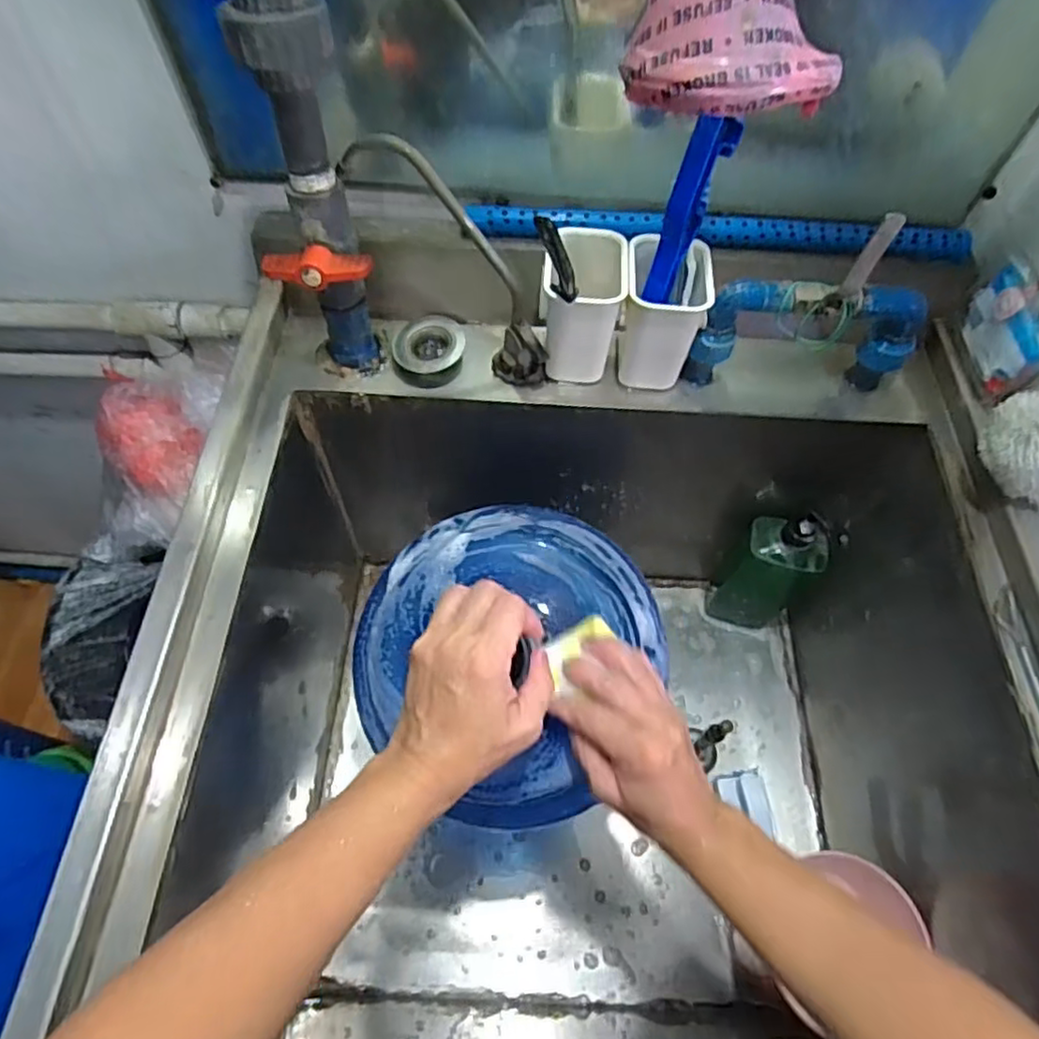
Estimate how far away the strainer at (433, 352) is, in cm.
66.1
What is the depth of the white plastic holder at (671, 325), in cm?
61.5
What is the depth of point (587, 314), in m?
0.578
